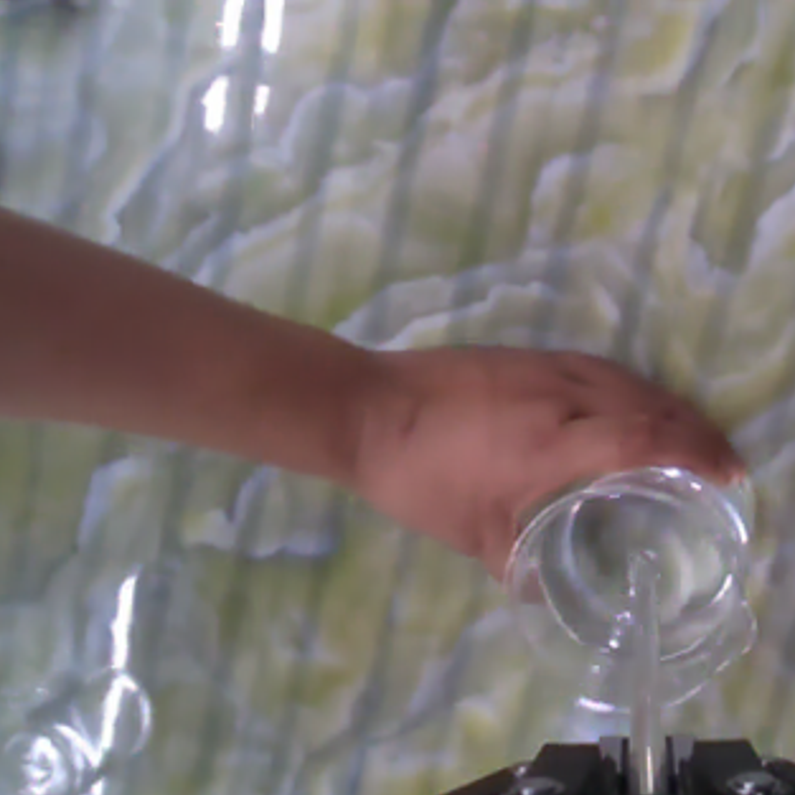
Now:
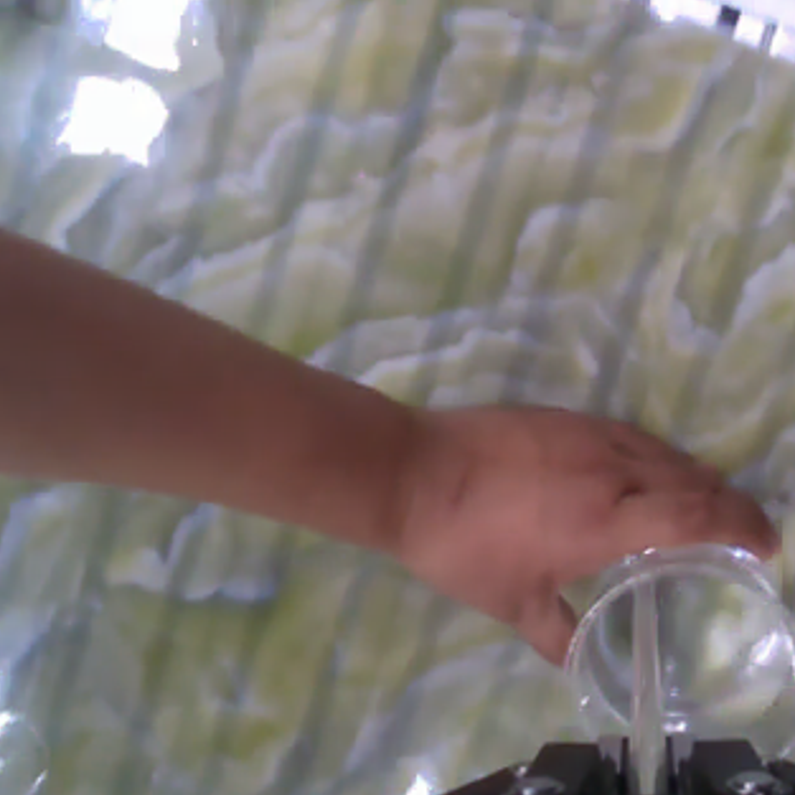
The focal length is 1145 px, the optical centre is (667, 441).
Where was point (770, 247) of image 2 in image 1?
[782, 181]
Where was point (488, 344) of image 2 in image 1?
[511, 297]
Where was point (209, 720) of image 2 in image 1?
[283, 668]
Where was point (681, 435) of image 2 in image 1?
[706, 378]
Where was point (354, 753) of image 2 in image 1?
[414, 696]
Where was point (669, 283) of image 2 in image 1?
[683, 225]
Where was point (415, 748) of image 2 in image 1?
[474, 690]
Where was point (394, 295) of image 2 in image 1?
[420, 256]
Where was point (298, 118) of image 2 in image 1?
[317, 87]
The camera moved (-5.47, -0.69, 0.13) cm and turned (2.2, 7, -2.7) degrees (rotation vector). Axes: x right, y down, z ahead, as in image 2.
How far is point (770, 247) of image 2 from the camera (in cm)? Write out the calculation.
In image 1: (782, 181)
Lens distortion: small
Corrected for the turn = (782, 181) rotated by (-2.2, -7, 2.7) degrees = (652, 230)
Parallax in x = 652 - 770 = -118 px
Pixels from centre = 652 - 667 = -15 px
Depth = (focal length * move right - pixels from centre * move ahead) / parallax = (1145 * (-5.47) - (-15) * 0.13) / (-118) = (-6263.15 - (-1.95)) / (-118) = -6261.2 / (-118) = 53.1 cm
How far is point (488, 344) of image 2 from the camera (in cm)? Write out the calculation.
In image 1: (511, 297)
Lens distortion: small
Corrected for the turn = (511, 297) rotated by (-2.2, -7, 2.7) degrees = (373, 328)
Parallax in x = 373 - 488 = -115 px
Pixels from centre = 373 - 667 = -294 px
Depth = (focal length * move right - pixels from centre * move ahead) / parallax = (1145 * (-5.47) - (-294) * 0.13) / (-115) = (-6263.15 - (-38.22)) / (-115) = -6224.93 / (-115) = 54.1 cm
